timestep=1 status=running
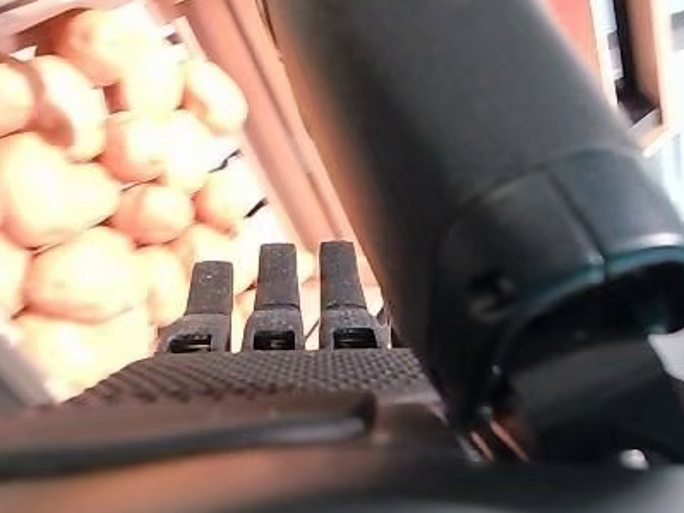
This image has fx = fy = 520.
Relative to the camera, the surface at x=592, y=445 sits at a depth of 5.8cm.
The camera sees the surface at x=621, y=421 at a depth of 5.8cm.
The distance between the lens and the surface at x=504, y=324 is 5.5cm.
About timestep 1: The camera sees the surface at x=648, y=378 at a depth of 5.8cm.
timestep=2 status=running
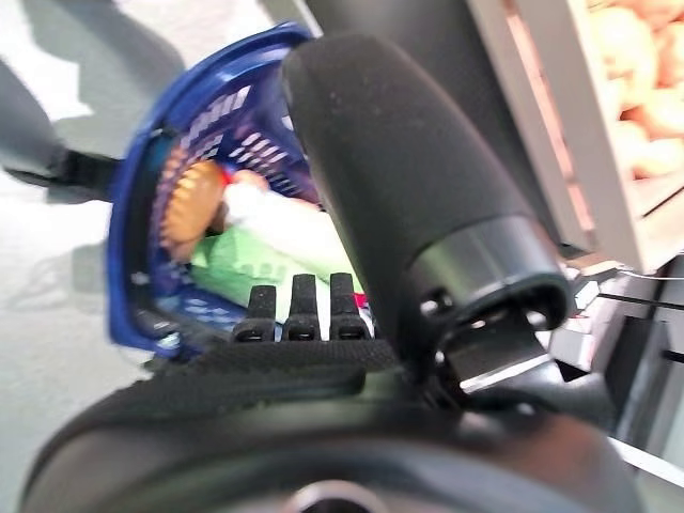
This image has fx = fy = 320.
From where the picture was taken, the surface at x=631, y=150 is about 41.5cm away.
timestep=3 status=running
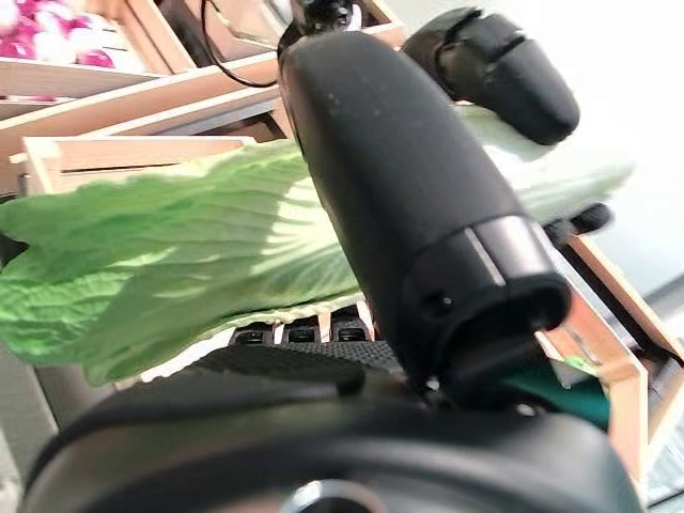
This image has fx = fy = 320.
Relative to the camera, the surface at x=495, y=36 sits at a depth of 12.9cm.
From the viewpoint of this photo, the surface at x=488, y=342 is 5.8cm away.
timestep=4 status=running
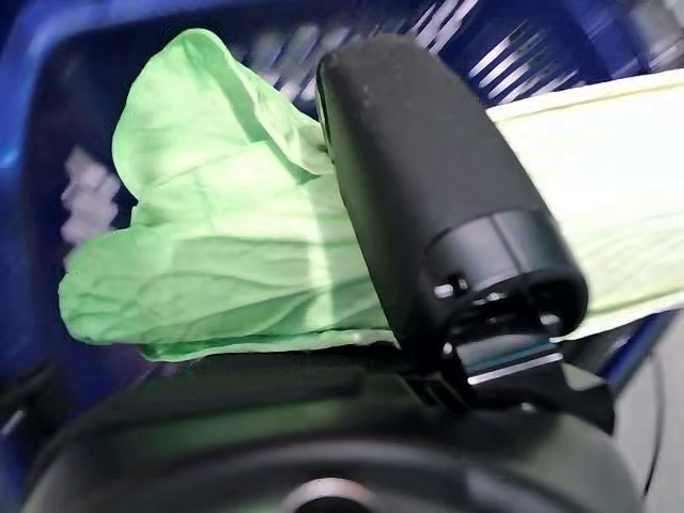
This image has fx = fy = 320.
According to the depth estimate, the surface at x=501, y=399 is 5.2cm from the camera.
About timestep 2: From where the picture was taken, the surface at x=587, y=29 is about 27.7cm away.
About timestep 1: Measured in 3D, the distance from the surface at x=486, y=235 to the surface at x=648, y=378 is 2.3cm.
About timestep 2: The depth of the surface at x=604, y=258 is 43.4cm.
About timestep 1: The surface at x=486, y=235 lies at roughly 5.5cm from the camera.
